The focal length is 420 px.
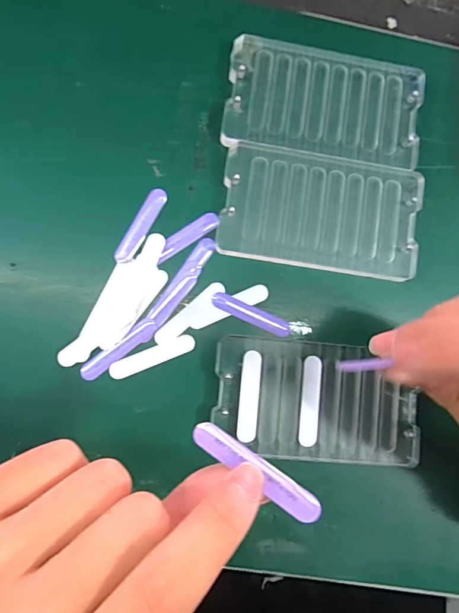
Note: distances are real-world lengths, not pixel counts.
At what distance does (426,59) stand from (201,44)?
0.498ft

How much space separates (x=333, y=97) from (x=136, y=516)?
0.835 feet

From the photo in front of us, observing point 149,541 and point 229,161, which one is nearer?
point 149,541

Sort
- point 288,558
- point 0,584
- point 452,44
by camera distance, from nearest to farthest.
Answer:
point 0,584, point 288,558, point 452,44

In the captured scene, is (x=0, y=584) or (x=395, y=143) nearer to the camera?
(x=0, y=584)

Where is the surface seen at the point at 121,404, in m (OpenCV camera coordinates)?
(-0.063, 0.057, 0.247)

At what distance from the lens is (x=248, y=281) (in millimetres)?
259

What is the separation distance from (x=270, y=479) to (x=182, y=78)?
0.242 meters

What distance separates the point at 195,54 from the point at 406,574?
1.129 ft

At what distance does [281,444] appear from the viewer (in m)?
0.242

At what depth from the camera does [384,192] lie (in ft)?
0.862

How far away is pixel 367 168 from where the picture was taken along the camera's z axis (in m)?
0.262

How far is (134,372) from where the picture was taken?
9.87 inches

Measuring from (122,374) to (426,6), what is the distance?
0.313 m

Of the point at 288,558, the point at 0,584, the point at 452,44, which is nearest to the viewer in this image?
the point at 0,584

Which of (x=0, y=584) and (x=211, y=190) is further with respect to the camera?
(x=211, y=190)

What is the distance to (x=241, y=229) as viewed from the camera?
25.2 cm

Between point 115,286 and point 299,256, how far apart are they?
0.364ft

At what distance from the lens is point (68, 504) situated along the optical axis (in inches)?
5.43

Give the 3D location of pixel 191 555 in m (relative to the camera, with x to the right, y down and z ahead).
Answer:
(-0.011, 0.070, 0.120)

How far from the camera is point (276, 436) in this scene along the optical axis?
0.243 metres

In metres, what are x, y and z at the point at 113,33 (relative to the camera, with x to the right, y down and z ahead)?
(-0.074, -0.174, 0.270)

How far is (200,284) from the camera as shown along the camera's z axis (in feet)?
0.838
